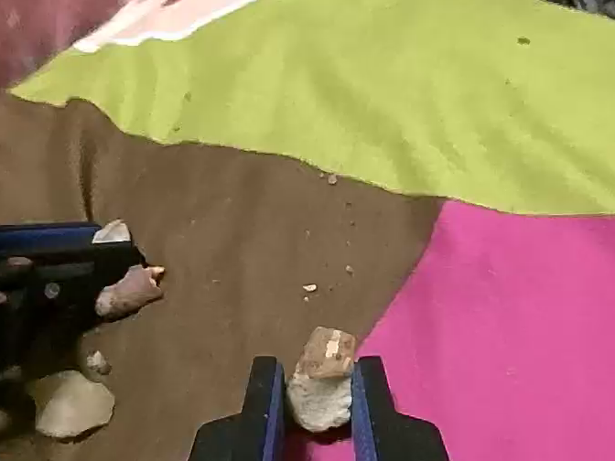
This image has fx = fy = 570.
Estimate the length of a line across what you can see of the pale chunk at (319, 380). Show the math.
Real size ~ 2.5 cm
Edge pixels: (316, 434), (324, 327)
Size in pixels = sqrt((324 - 316)**2 + (434 - 327)**2) = 107 px
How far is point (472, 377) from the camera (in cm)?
13.1
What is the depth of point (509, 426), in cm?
11.9
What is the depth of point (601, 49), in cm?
22.2
